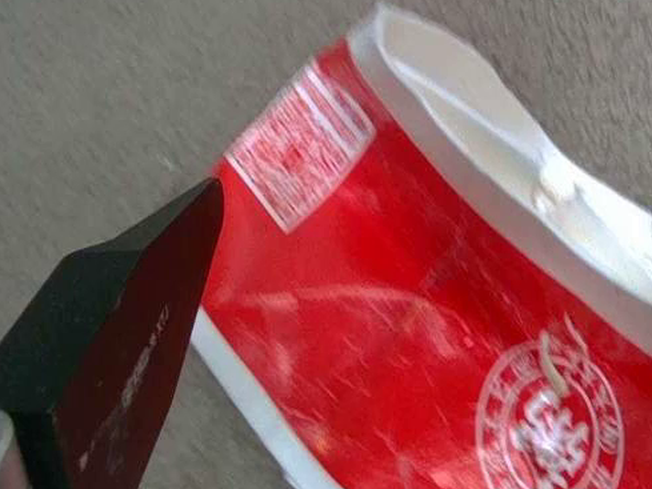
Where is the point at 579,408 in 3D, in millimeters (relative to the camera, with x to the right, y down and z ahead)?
(66, 32, 165)

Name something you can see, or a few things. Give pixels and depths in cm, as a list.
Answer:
- packet (427, 331): 17.7 cm

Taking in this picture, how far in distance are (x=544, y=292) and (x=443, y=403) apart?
0.035 meters

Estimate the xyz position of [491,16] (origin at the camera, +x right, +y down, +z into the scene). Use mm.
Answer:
(57, -59, 216)

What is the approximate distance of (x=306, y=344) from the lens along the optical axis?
18.2cm

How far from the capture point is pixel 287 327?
0.606 feet

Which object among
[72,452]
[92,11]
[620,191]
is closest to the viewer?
[72,452]

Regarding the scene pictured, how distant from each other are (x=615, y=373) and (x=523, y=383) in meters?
0.024

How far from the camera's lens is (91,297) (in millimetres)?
95

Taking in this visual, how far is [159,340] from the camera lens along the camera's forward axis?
0.109 meters

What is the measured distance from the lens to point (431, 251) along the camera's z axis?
18.3cm

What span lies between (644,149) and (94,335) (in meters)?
0.173

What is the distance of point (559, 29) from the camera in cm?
21.1

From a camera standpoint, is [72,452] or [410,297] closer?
[72,452]

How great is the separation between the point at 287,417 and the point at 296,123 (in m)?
0.066

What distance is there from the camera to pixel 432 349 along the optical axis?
0.176m

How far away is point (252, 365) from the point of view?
0.601 feet
